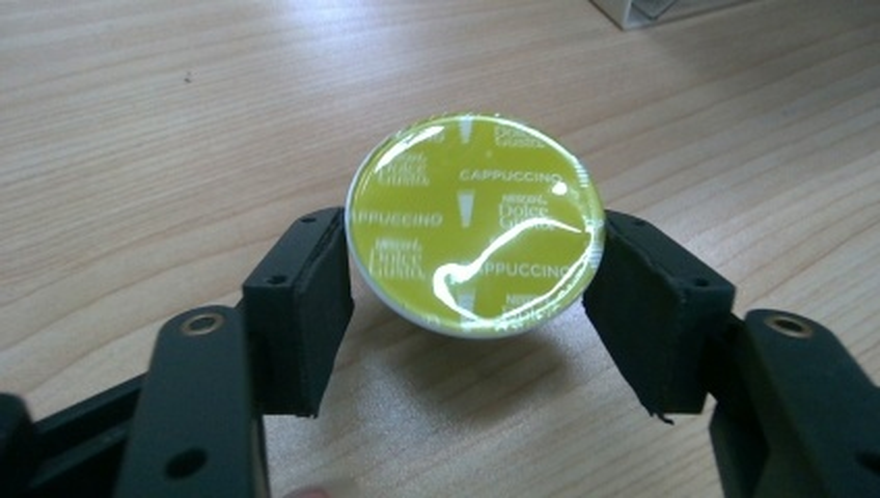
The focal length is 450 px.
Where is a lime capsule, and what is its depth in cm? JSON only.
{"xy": [474, 214], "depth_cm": 8.6}
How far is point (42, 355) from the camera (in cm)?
11.0
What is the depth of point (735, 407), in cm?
6.6
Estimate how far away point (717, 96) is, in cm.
17.1
